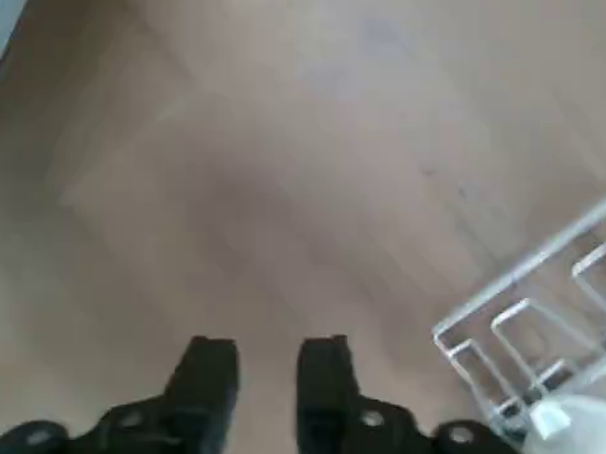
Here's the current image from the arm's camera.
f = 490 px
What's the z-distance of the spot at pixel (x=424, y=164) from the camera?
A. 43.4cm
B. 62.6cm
A.
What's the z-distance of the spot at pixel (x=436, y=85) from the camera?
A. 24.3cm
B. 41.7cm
B.
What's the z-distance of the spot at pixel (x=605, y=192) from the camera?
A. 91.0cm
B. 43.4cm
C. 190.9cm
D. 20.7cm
B.
